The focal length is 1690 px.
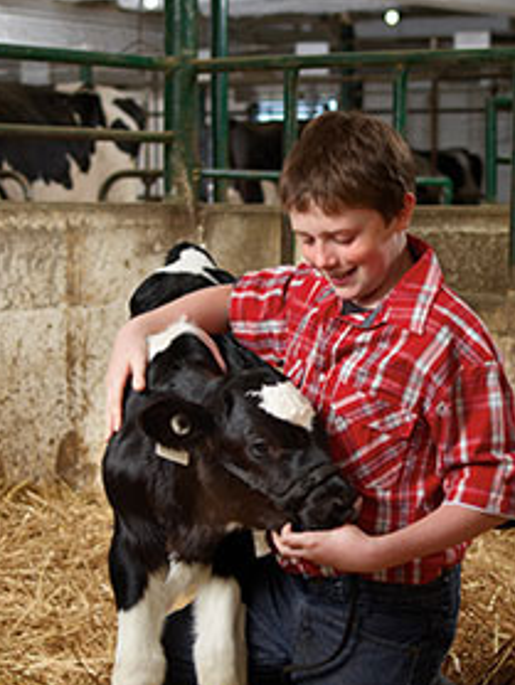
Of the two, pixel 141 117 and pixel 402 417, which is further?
pixel 141 117

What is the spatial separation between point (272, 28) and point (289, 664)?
1781 centimetres

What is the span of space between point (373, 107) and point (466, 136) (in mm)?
1609

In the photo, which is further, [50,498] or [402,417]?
[50,498]

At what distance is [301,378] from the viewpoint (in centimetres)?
290

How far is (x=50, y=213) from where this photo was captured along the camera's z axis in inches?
229

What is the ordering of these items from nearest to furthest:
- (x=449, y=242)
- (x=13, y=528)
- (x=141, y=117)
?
(x=13, y=528)
(x=449, y=242)
(x=141, y=117)

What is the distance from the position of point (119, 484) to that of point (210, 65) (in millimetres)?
3645

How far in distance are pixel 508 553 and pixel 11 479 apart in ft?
5.89

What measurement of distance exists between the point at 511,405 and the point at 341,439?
0.96 feet

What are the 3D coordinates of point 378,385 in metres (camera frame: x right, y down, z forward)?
(0.20, 0.07, 2.78)

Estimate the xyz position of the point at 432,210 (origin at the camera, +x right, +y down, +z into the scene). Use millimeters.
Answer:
(702, -529, 6740)

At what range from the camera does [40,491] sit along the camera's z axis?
18.7 feet

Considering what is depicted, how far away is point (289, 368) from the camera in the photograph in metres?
2.94

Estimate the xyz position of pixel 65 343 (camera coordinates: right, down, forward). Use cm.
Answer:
(-66, 0, 588)

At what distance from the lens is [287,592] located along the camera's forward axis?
304 cm

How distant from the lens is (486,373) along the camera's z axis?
2.74 meters

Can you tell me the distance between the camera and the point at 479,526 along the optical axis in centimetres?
268

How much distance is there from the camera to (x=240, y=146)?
51.9 feet

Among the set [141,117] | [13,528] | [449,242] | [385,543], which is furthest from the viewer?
[141,117]

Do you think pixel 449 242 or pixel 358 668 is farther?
pixel 449 242

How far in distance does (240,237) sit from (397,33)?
14.5 meters

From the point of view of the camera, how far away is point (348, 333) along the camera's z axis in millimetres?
2844
